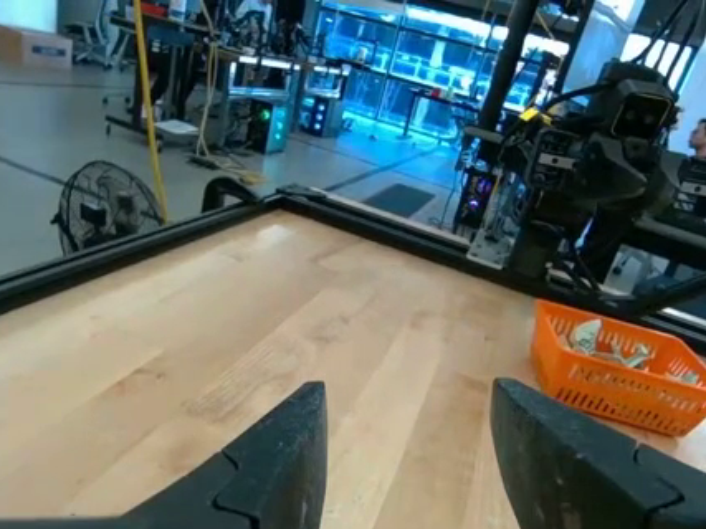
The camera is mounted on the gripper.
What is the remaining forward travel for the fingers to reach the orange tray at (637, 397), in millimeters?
297

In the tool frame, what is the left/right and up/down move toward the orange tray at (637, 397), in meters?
right: 0.224 / down: 0.171

